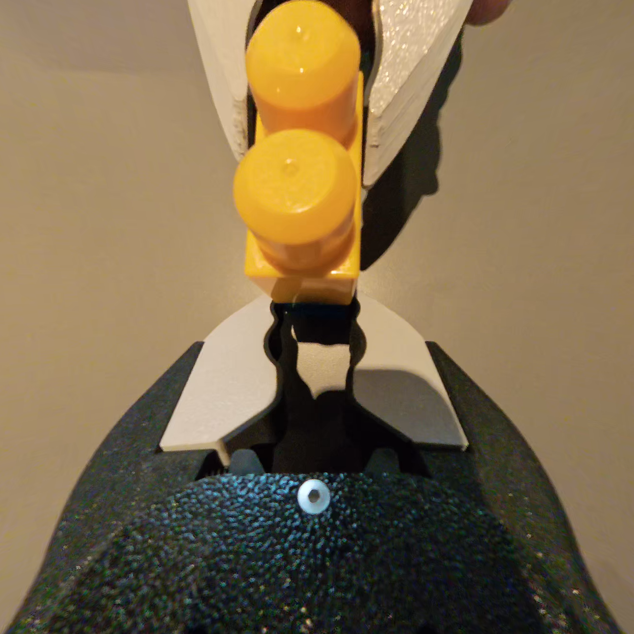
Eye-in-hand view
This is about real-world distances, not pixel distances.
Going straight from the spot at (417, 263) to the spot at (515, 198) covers 7 centimetres.
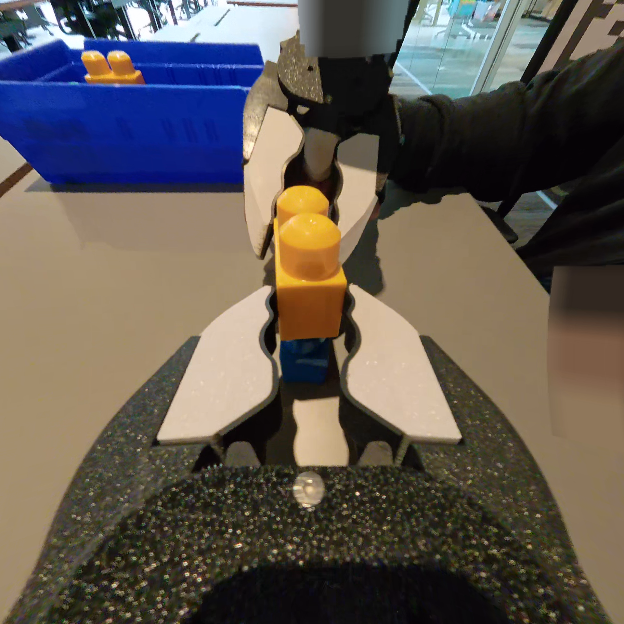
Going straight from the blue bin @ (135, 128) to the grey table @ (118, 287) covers 18 centimetres.
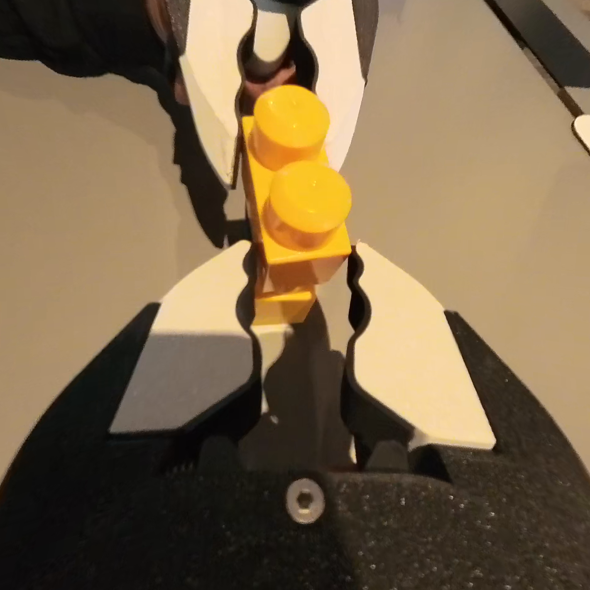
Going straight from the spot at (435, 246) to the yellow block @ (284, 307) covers 14 centimetres.
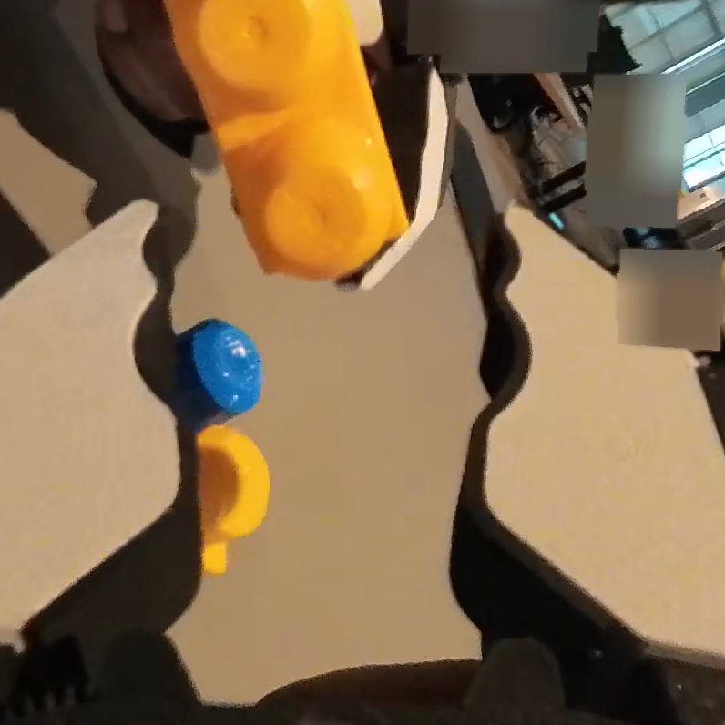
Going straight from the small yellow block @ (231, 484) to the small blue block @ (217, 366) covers 3 centimetres.
